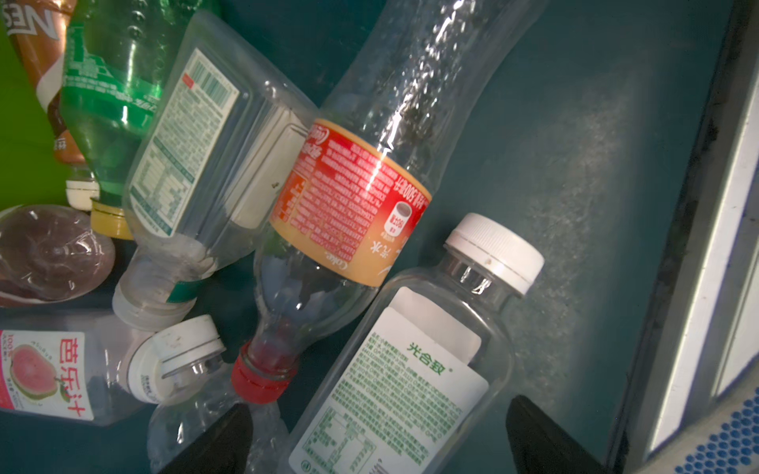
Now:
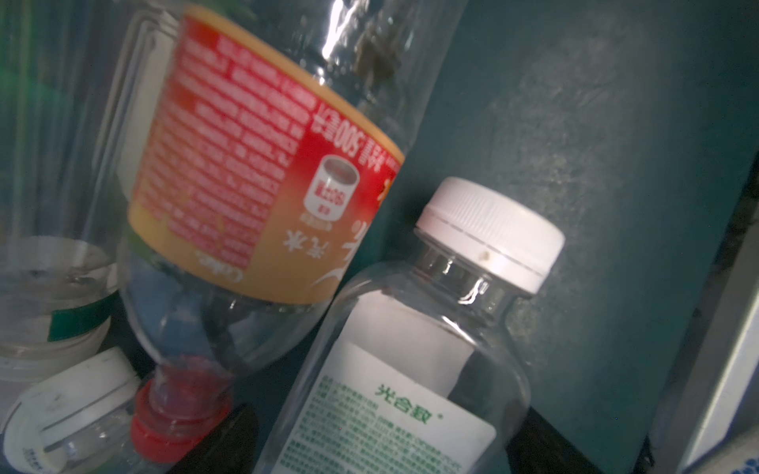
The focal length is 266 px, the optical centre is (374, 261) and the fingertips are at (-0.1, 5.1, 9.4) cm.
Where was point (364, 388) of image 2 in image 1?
[399, 344]
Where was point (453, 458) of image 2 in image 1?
[457, 404]
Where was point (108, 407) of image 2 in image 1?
[202, 353]
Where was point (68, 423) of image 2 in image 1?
[178, 359]
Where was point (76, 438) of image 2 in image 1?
[180, 371]
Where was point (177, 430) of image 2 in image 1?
[263, 375]
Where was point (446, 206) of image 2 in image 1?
[466, 229]
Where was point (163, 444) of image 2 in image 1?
[252, 384]
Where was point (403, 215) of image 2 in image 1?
[435, 239]
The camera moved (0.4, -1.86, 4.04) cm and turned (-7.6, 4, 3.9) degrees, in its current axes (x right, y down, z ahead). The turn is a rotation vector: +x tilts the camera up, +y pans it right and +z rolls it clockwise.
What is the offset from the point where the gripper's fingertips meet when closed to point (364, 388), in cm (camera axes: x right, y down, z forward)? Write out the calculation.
In image 1: (399, 344)
Lens distortion: small
Corrected for the turn = (399, 344) rotated by (7.6, -4, -3.9) degrees = (384, 305)
Shift in y = 305 - 388 = -83 px
Pixels from centre = 305 - 261 = 44 px
Depth = (focal length * move down - pixels from centre * move ahead) / shift = (266 * (-1.86) - 44 * 4.04) / (-83) = (-494.76 - 177.76) / (-83) = -672.52 / (-83) = 8.1 cm
Right of the camera: about -0.3 cm
Down from the camera: about 3.6 cm
Offset = (right, down, depth) - fingertips = (-0.3, 3.6, 8.1) - (-0.1, 5.1, 9.4) = (-0.2, -1.5, -1.3) cm
Is that point where the fingertips would close? no
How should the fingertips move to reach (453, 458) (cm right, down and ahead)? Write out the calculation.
In image 1: (457, 404)
Lens distortion: small
Corrected for the turn = (457, 404) rotated by (7.6, -4, -3.9) degrees = (441, 354)
Shift in y = 354 - 458 = -104 px
Pixels from centre = 354 - 261 = 93 px
Depth = (focal length * move down - pixels from centre * move ahead) / shift = (266 * (-1.86) - 93 * 4.04) / (-104) = (-494.76 - 375.72) / (-104) = -870.48 / (-104) = 8.4 cm
Right of the camera: about 2.5 cm
Down from the camera: about 5.8 cm
Offset = (right, down, depth) - fingertips = (2.5, 5.8, 8.4) - (-0.1, 5.1, 9.4) = (2.6, 0.7, -1.0) cm
Is that point where the fingertips would close? maybe
